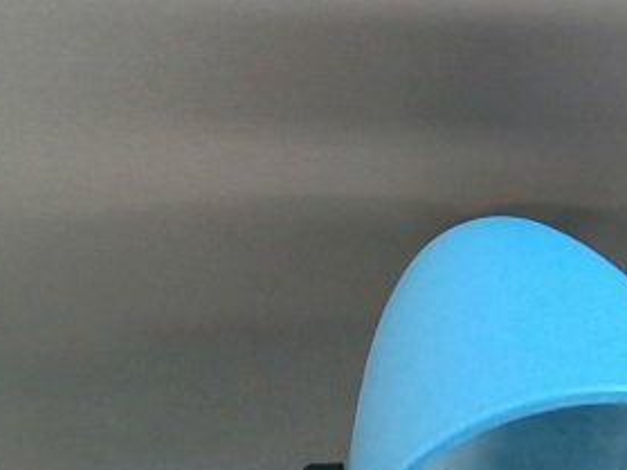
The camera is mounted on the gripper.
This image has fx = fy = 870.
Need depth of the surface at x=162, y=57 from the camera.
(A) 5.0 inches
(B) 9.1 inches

B

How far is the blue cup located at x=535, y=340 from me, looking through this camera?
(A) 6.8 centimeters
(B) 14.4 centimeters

B

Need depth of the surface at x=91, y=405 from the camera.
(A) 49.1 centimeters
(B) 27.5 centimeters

B

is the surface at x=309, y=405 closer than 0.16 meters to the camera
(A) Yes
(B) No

B

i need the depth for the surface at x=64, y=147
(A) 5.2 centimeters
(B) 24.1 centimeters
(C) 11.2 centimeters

B

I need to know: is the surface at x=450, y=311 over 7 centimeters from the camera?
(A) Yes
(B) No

A

